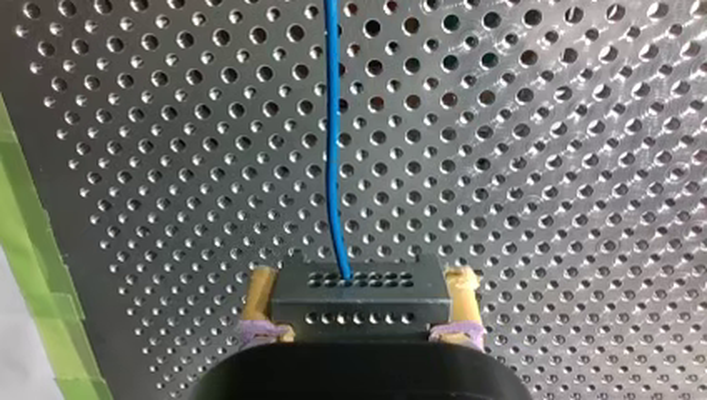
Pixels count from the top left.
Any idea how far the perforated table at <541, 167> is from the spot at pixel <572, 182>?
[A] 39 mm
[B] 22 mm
B
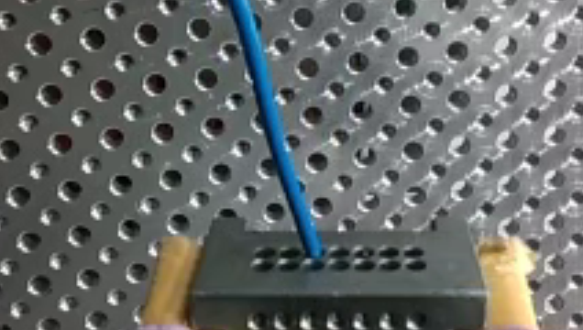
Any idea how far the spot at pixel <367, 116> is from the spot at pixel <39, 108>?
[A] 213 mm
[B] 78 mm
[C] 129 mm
C
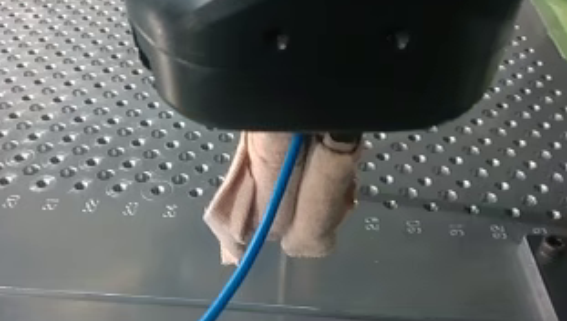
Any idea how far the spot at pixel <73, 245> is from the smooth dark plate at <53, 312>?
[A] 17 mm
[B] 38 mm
B
